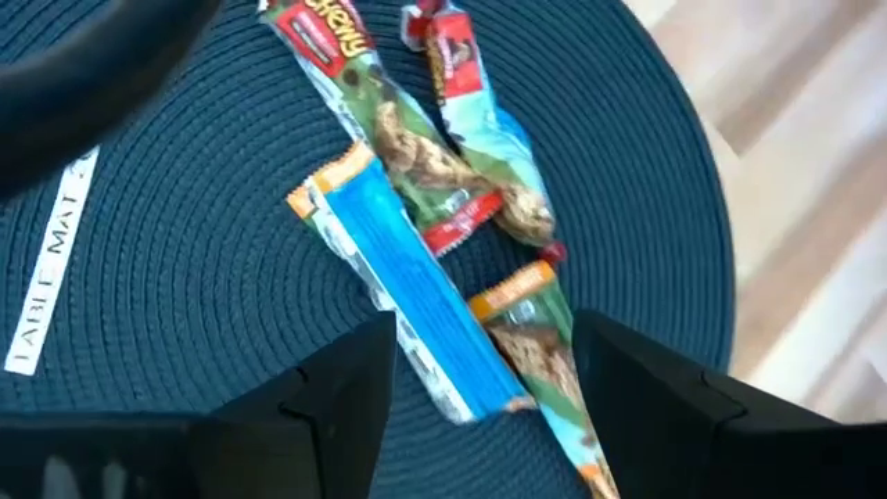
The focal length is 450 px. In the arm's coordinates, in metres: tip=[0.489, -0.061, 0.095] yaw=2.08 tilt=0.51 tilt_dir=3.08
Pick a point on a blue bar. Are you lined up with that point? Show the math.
Blue bar: pixel (417, 297)
Going straight down, the gripper lands at: (421, 315)
Offset right in the image ≈ -0.001 m
Offset up in the image ≈ 0.008 m
Image right, in the arm's axes = (cos(yaw), sin(yaw)) = (cos(2.08), sin(2.08)) = (-0.487, 0.873)
Image up, in the arm's axes = (-sin(yaw), cos(yaw)) = (-0.873, -0.487)
Move = offset right · image right + offset up · image up = -0.001 · (-0.487, 0.873) + 0.008 · (-0.873, -0.487) = (-0.006, -0.005) m
Target = tip + move = (0.489, -0.061) + (-0.006, -0.005) = (0.483, -0.066) m
Length of the move = √((-0.006)² + (-0.005)²) = 0.008 m
Lined up (within 0.02 m)? 0.008 < 0.02, so yes
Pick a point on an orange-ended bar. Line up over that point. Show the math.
Orange-ended bar: pixel (543, 363)
Going straight down, the gripper lands at: (421, 315)
Offset right in the image ≈ 0.054 m
Offset up in the image ≈ -0.022 m
Image right, in the arm's axes = (cos(yaw), sin(yaw)) = (cos(2.08), sin(2.08)) = (-0.487, 0.873)
Image up, in the arm's axes = (-sin(yaw), cos(yaw)) = (-0.873, -0.487)
Move = offset right · image right + offset up · image up = 0.054 · (-0.487, 0.873) + (-0.022) · (-0.873, -0.487) = (-0.007, 0.058) m
Target = tip + move = (0.489, -0.061) + (-0.007, 0.058) = (0.482, -0.003) m
Length of the move = √((-0.007)² + 0.058²) = 0.058 m
Lined up already (within 0.02 m)? 0.058 ≥ 0.02, so no
